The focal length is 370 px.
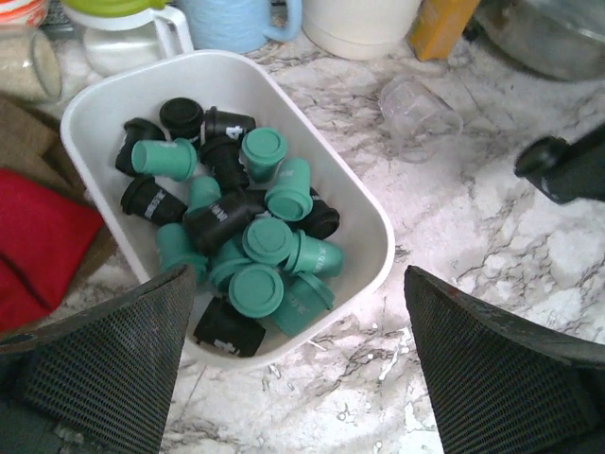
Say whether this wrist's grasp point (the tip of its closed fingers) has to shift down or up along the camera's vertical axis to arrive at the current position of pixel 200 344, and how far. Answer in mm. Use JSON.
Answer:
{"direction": "down", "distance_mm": 60}

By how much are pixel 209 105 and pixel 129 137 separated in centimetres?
8.2

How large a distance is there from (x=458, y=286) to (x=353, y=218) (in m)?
0.115

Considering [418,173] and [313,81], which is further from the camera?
[313,81]

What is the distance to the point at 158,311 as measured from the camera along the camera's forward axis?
0.112 meters

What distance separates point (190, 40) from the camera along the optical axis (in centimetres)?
34.5

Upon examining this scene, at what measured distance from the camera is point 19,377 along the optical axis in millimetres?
58

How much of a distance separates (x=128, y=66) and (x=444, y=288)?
363 millimetres

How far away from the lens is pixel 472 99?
1.420 ft

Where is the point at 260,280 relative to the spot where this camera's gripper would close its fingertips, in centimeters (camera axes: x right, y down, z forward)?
(-2.2, 1.7, 9.9)

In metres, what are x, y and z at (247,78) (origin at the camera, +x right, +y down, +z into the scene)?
(-0.049, -0.133, 0.328)

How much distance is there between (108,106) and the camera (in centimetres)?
28.8

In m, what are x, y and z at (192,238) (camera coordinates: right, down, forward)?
(-0.073, 0.007, 0.246)

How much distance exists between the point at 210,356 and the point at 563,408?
0.573 feet

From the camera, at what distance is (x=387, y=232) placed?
256 mm

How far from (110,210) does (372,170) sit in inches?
9.26

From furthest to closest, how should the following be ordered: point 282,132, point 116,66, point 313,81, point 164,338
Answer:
point 313,81, point 116,66, point 282,132, point 164,338

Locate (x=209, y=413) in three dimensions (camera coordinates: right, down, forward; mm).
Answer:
(-62, 124, 247)

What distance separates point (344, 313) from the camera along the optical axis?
0.742 feet

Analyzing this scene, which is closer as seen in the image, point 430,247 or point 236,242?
point 236,242

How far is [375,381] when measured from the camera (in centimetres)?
27.3

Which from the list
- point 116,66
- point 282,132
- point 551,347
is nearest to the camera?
point 551,347

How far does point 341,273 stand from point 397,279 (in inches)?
2.14

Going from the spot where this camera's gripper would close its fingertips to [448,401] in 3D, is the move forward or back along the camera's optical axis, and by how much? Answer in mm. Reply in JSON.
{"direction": "back", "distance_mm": 44}

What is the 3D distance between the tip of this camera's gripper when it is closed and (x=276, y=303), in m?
0.102

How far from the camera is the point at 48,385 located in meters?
0.064

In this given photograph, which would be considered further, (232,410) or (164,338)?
(232,410)
